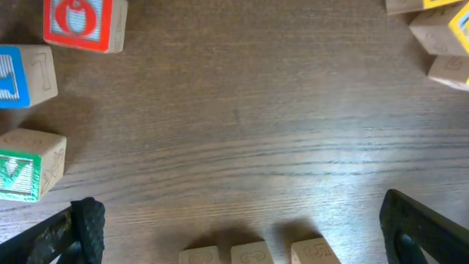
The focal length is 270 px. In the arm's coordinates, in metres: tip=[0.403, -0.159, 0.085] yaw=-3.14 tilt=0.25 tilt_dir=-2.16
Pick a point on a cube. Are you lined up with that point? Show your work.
Cube: at (20, 158)
Where the gripper would land: (213, 133)
Offset right in the image ~ -0.106 m
Offset up in the image ~ -0.001 m
Image right, in the arm's axes = (cos(yaw), sin(yaw)) = (cos(-3.14), sin(-3.14)) = (-1.000, -0.002)
Image up, in the arm's axes = (-sin(yaw), cos(yaw)) = (0.002, -1.000)
Move = offset right * image right + offset up * image up = -0.106 * (-1.000, -0.002) + (-0.001) * (0.002, -1.000) = (0.106, 0.001) m
Target = tip + move = (0.403, -0.159) + (0.106, 0.001) = (0.509, -0.158) m
Length of the move = sqrt(0.106**2 + 0.001**2) = 0.106 m
Lined up (within 0.02 m)? 0.106 >= 0.02, so no
